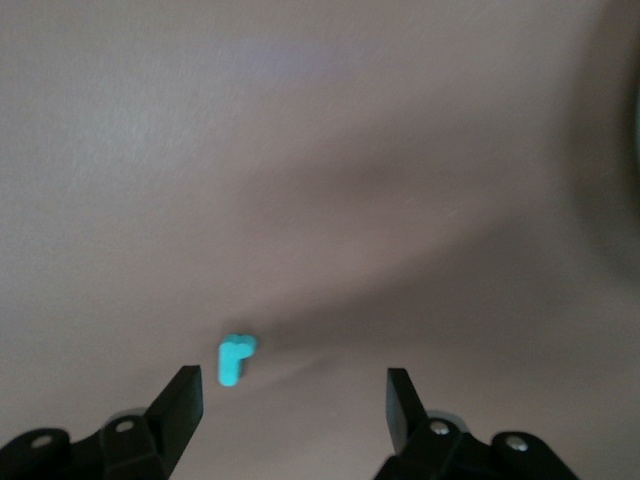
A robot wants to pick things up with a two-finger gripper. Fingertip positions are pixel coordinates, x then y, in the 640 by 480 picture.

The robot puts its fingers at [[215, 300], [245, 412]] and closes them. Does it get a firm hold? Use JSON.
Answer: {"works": true}

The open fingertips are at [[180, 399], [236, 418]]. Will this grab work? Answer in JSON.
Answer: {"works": false, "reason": "misses"}

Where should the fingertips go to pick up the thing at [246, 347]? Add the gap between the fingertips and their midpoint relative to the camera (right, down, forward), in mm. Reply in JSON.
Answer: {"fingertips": [[204, 344], [260, 366]], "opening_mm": 30, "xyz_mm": [-45, 57, 193]}

